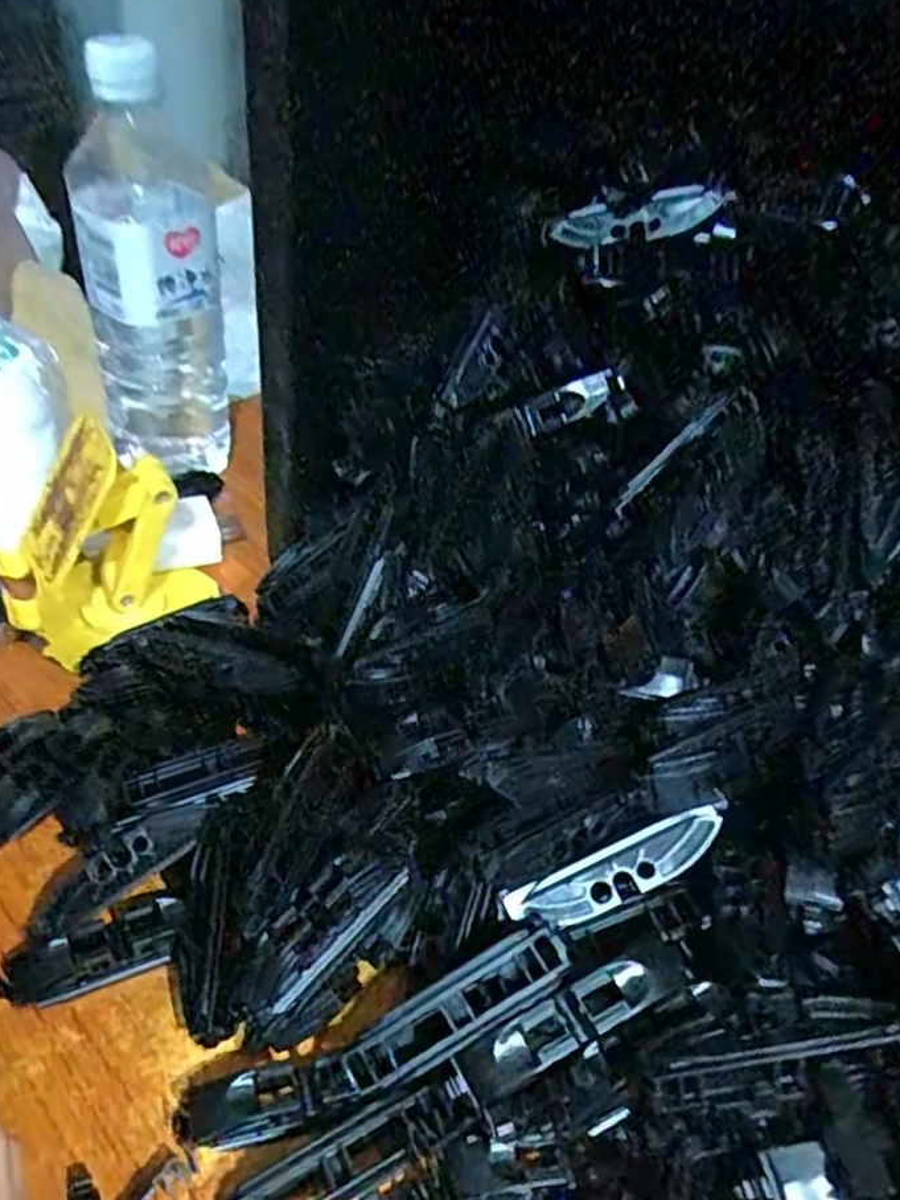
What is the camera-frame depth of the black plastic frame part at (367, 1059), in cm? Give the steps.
Edge pixels: (178, 1139), (570, 955)
True span across the line of sight ≈ 13.4 cm
Apparent span = √((570 − 178)² + (1139 − 955)²) = 433 px
Focal length ≈ 860 px
Distance = focal length × true span ÷ apparent span = 860 × 13.4 ÷ 433 = 26.6 cm
